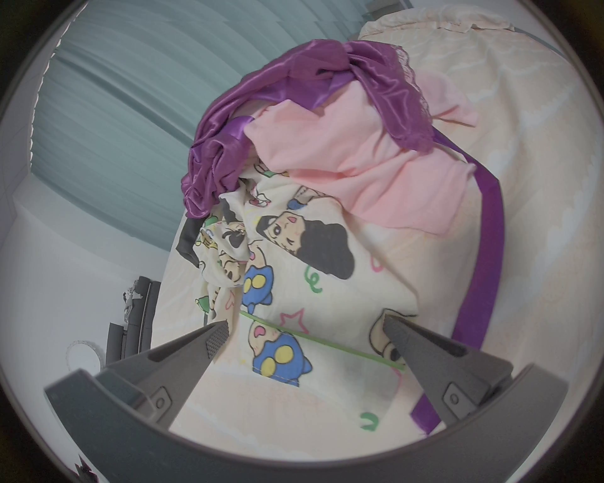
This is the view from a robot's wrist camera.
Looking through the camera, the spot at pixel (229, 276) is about 14 cm away.
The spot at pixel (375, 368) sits 7 cm from the camera.
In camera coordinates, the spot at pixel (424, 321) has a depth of 7 cm.
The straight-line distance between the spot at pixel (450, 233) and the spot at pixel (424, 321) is 5 cm.
